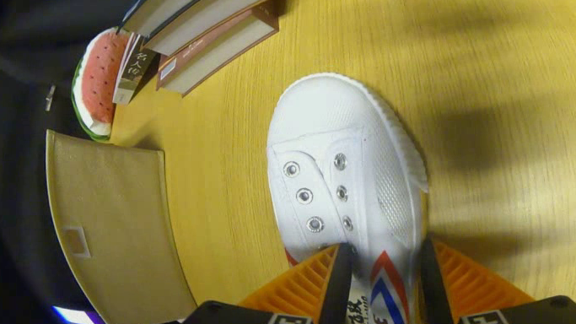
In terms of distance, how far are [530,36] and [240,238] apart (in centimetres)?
30.7

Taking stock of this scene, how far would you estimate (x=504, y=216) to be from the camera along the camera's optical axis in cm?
12.1

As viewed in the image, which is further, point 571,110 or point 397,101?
point 397,101

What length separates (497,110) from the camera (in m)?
0.125

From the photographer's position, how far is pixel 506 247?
118 millimetres

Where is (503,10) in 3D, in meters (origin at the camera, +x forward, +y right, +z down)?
(0.118, 0.137, -0.121)

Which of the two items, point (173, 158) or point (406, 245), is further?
point (173, 158)

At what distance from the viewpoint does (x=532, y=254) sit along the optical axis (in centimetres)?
10.7

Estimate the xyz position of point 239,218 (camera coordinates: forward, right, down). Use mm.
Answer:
(262, -49, 62)

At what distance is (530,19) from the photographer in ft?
0.346

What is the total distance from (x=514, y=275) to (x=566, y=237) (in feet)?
0.140

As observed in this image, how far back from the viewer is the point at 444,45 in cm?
14.7

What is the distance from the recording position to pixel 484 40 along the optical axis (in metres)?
0.129

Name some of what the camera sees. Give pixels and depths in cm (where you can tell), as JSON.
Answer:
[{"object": "desk", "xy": [557, 76], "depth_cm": 9.8}, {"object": "white shoe", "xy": [342, 169]}, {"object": "watermelon-slice toy", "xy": [97, 81]}]

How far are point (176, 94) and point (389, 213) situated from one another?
0.344 m

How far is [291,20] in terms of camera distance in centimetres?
24.1

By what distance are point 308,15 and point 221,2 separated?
86 mm
